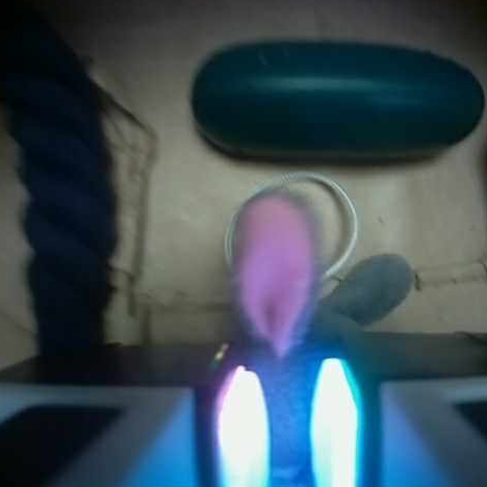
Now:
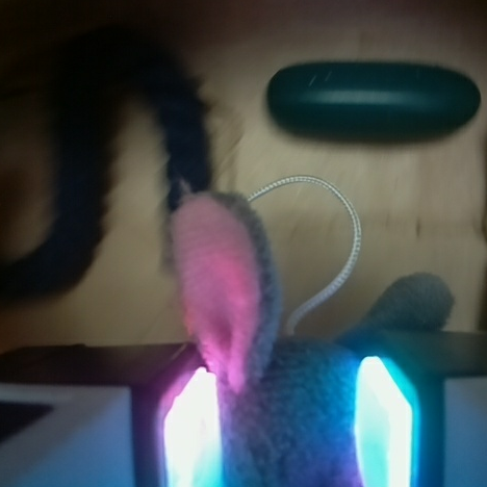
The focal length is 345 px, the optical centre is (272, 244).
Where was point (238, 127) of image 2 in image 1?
[151, 142]
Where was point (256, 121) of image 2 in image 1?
[176, 139]
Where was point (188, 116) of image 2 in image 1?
[61, 110]
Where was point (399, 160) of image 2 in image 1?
[381, 188]
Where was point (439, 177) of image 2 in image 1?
[434, 209]
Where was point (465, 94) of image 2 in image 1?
[469, 90]
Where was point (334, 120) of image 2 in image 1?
[298, 121]
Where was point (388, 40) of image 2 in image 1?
[355, 32]
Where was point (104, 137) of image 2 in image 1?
out of view
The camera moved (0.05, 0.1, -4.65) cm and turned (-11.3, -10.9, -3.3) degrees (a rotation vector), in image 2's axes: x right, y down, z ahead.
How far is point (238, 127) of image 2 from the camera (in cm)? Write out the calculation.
Match in image 1: (151, 142)
Lens distortion: small
Without the rotation = (151, 142) rotated by (11.3, 10.9, 3.3) degrees = (222, 64)
Shift in y = 64 - 127 = -63 px
Pixels from centre = 64 - 244 = -180 px
Depth = (focal length × move down - pixels from centre × move ahead) / shift = (345 × 0.1 - (-180) × (-4.65)) / (-63) = (34.5 - 837) / (-63) = -802.5 / (-63) = 12.7 cm
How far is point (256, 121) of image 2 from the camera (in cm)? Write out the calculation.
Match in image 1: (176, 139)
Lens distortion: small
Without the rotation = (176, 139) rotated by (11.3, 10.9, 3.3) degrees = (247, 60)
Shift in y = 60 - 121 = -61 px
Pixels from centre = 60 - 244 = -184 px
Depth = (focal length × move down - pixels from centre × move ahead) / shift = (345 × 0.1 - (-184) × (-4.65)) / (-61) = (34.5 - 855.6) / (-61) = -821.1 / (-61) = 13.5 cm
